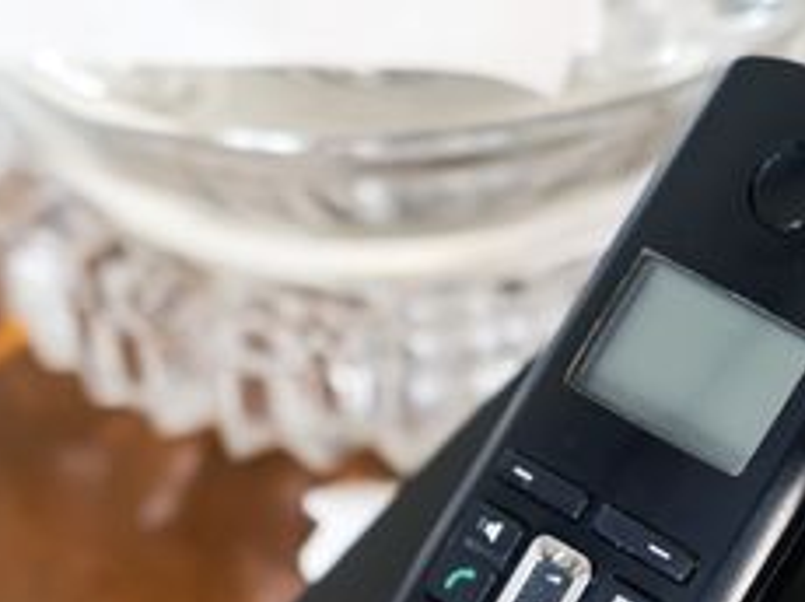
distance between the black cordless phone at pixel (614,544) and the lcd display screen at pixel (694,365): 0.027 m
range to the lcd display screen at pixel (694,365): 0.594 m
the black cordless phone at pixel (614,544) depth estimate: 0.595 m
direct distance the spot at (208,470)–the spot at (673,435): 0.159 m
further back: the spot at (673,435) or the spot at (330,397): The spot at (330,397)
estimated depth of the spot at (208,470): 0.738 m
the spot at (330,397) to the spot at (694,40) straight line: 0.086 m
